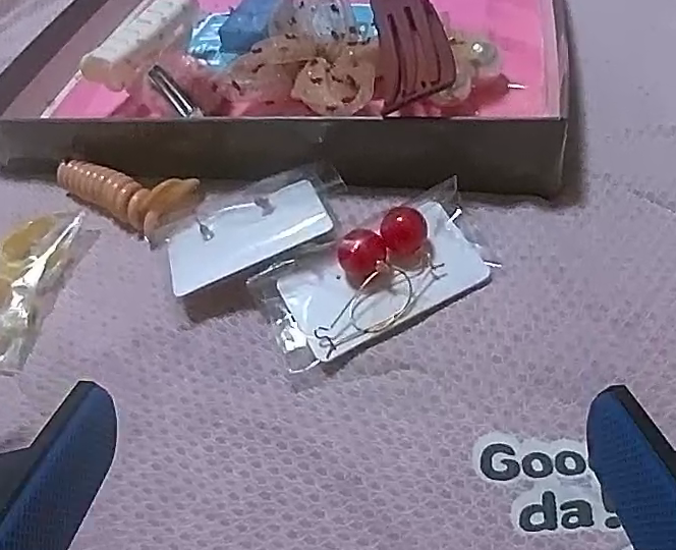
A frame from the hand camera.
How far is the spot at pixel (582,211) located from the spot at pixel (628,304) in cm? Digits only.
4.7

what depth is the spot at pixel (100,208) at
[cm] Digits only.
28.2

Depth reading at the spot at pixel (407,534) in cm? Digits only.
17.3

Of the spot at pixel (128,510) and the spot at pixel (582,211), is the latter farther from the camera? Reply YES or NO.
YES

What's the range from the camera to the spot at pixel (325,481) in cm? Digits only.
18.8

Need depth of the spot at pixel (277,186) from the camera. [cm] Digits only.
25.8

